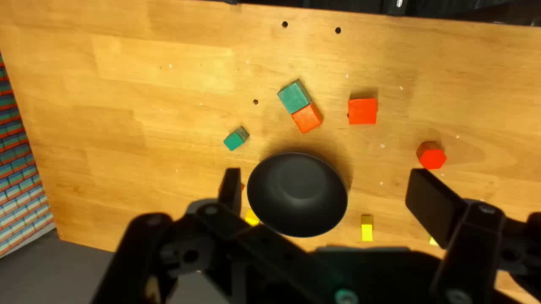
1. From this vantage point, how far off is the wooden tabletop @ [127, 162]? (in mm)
About 665 mm
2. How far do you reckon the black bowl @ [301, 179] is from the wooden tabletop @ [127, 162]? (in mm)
About 377 mm
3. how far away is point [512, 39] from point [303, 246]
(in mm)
About 494 mm
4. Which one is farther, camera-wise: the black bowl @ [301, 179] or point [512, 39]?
The black bowl @ [301, 179]
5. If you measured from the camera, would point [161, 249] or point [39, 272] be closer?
Point [161, 249]
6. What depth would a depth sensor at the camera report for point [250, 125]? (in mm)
About 560 mm
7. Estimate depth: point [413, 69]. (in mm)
About 458 mm
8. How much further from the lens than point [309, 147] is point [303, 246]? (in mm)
About 103 mm
